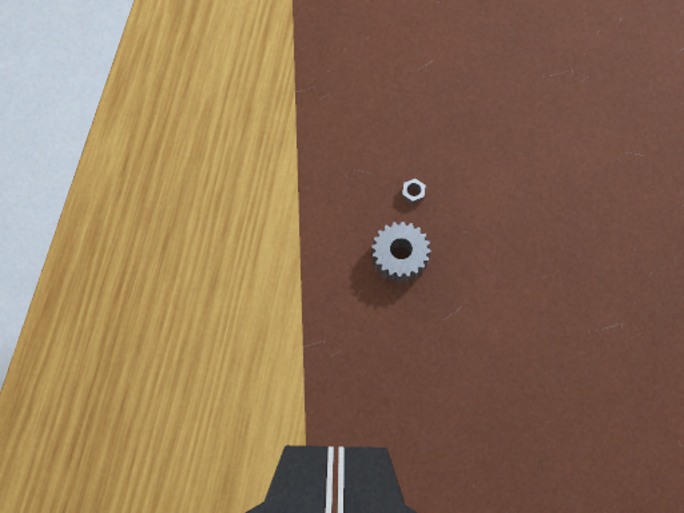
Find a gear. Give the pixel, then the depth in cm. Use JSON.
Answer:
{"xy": [405, 241], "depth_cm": 36.8}

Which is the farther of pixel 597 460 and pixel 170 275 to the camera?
pixel 170 275

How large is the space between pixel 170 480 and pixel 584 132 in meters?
0.315

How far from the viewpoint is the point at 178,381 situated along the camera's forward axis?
36.0 cm

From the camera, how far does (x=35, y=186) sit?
1.378m

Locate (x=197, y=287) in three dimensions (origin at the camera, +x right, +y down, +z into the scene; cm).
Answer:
(-8.5, 1.8, 37.7)

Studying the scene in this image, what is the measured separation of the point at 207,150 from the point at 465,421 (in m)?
0.224

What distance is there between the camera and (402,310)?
0.367 metres

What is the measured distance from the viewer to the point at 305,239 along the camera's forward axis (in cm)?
38.4

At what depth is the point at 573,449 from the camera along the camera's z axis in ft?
1.113

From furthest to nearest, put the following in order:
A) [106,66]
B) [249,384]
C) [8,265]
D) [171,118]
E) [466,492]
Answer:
[106,66] → [8,265] → [171,118] → [249,384] → [466,492]

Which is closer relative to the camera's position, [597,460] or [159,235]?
[597,460]

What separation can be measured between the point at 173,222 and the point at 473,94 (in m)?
0.204

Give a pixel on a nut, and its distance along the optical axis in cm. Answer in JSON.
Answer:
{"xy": [417, 186], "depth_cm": 38.8}

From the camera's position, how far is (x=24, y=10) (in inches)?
60.25

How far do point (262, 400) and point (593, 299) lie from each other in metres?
0.194

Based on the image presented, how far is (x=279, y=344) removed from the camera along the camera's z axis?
36.4 centimetres

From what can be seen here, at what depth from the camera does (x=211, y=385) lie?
358mm

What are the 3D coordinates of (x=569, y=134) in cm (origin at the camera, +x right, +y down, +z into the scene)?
(14.1, -7.5, 39.9)
